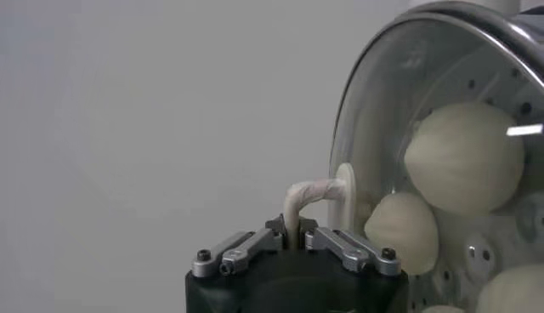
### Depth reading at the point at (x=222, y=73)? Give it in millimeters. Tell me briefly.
Maybe 477mm.

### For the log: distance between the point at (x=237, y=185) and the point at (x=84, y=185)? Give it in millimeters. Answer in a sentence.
They're about 263mm apart.

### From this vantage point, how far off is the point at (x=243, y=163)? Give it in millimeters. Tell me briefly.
Approximately 490mm.

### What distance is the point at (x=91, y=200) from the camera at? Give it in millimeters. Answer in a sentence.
I'd say 480mm.

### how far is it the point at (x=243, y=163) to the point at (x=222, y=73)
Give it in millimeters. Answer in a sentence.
I get 158mm.

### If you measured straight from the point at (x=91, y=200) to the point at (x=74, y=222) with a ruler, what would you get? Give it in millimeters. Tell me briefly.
Looks like 49mm.

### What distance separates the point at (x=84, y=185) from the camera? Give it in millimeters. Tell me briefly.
About 477mm from the camera.

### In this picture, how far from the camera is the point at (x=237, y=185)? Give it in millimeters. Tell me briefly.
Estimated at 492mm.

